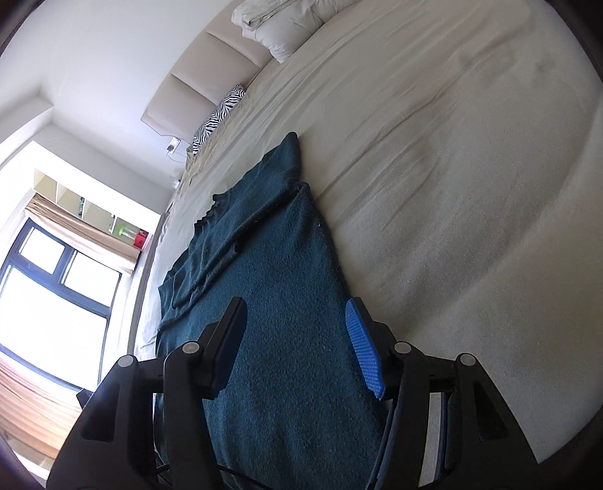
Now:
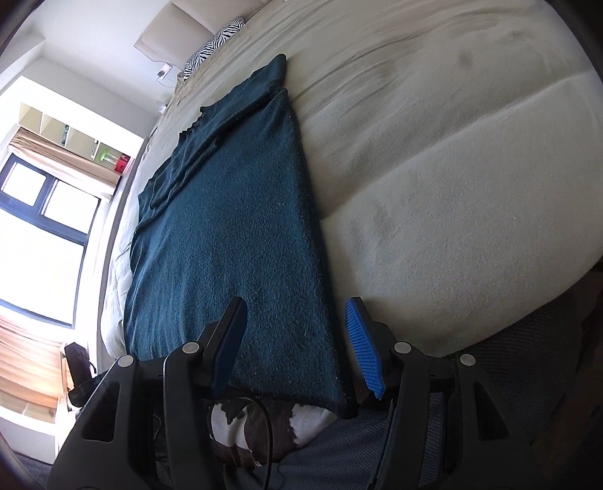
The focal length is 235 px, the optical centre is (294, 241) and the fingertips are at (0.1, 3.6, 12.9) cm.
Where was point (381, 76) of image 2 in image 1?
[420, 161]
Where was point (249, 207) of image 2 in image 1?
[287, 341]
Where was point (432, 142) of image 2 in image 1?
[498, 259]
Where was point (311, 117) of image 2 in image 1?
[345, 225]
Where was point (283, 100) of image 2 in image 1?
[307, 201]
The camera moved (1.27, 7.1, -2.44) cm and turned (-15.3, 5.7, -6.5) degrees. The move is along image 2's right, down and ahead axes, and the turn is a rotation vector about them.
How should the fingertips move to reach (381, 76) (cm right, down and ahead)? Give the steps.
Same point in image 1: (420, 161)
Lens distortion: too large to triangulate
Estimated depth ≈ 19.0 cm
Right of the camera ≈ 9.3 cm
Down from the camera ≈ -17.5 cm
From the fingertips = (right, down, depth) - fingertips = (9.3, -17.5, 19.0) - (0.1, 3.6, 12.9) = (9.2, -21.1, 6.1) cm
If I closed now, would that point be between the fingertips? no
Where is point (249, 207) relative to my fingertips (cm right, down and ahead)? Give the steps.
Same point in image 1: (287, 341)
Lens distortion: too large to triangulate
Estimated depth ≈ 24.7 cm
Right of the camera ≈ -4.9 cm
Down from the camera ≈ -3.7 cm
From the fingertips = (right, down, depth) - fingertips = (-4.9, -3.7, 24.7) - (0.1, 3.6, 12.9) = (-5.0, -7.3, 11.8) cm
If I closed now, would that point be between the fingertips? no
